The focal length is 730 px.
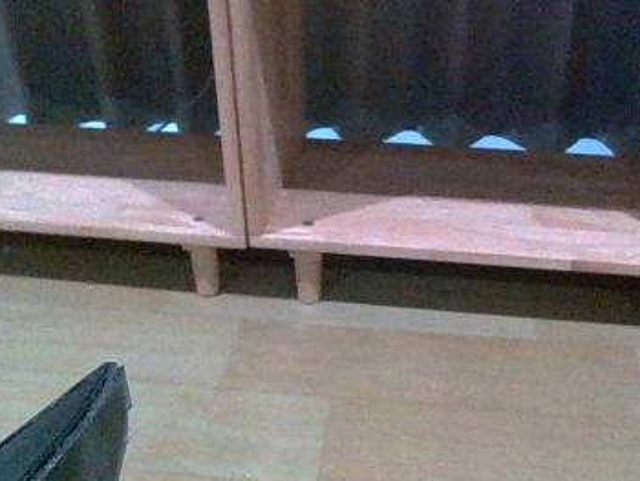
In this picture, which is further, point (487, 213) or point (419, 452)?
point (487, 213)

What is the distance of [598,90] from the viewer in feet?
3.521

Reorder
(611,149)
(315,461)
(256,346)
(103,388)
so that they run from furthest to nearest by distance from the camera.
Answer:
(611,149), (256,346), (315,461), (103,388)

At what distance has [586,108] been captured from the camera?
1.091 m

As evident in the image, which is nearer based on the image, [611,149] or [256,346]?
[256,346]

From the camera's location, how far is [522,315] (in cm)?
94.9

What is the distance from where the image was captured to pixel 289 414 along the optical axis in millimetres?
828

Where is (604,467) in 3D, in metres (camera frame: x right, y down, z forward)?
(0.299, 0.238, 0.749)

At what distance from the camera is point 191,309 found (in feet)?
3.206

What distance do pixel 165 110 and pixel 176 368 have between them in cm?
48.8

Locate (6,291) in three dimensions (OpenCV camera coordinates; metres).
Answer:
(-0.429, 0.070, 1.022)

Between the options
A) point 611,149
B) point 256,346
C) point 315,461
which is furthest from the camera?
point 611,149

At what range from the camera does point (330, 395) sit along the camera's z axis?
0.849 m

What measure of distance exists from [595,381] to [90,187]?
721 millimetres

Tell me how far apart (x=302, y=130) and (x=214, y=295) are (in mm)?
295

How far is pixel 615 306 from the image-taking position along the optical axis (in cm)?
95.5

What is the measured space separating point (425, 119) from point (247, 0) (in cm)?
45.6

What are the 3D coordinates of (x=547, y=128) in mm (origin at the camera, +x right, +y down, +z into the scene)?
(357, -175, 1118)

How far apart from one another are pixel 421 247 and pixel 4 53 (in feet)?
2.461

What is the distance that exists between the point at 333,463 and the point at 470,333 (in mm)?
261

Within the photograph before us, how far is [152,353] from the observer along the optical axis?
0.915 meters

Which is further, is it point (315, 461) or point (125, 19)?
point (125, 19)

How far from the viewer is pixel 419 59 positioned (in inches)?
43.07
